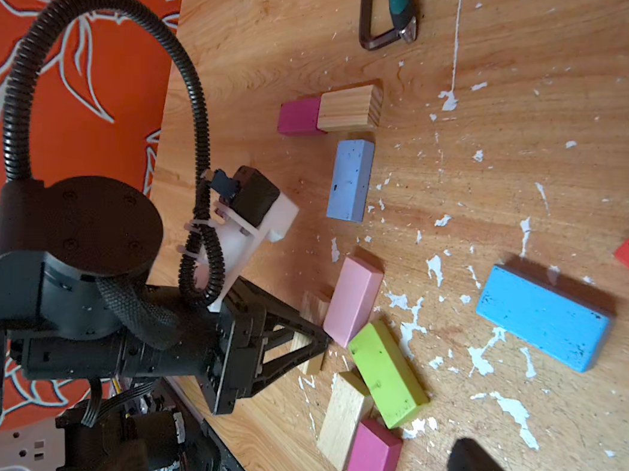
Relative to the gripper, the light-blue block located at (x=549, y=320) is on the right.
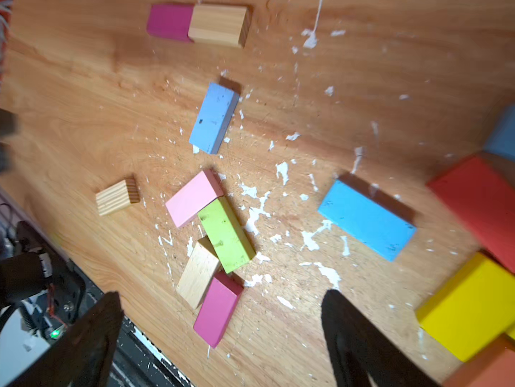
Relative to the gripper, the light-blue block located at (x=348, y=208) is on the right.
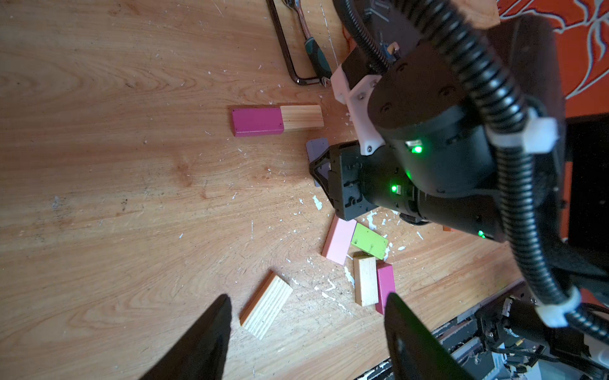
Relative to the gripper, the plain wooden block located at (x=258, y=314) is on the left.
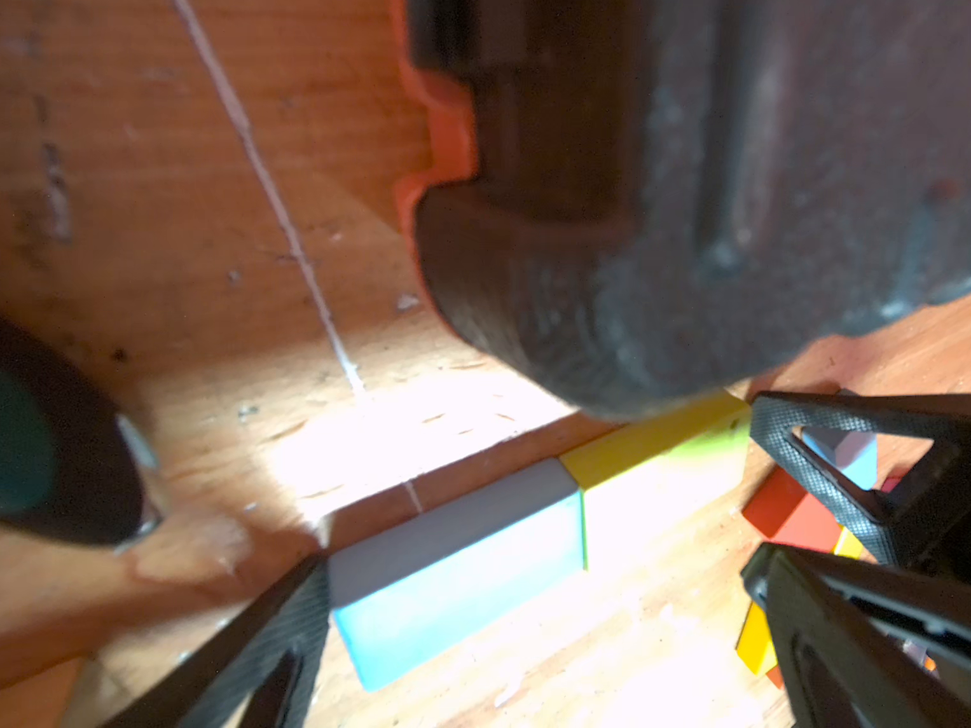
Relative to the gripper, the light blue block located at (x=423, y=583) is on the left.
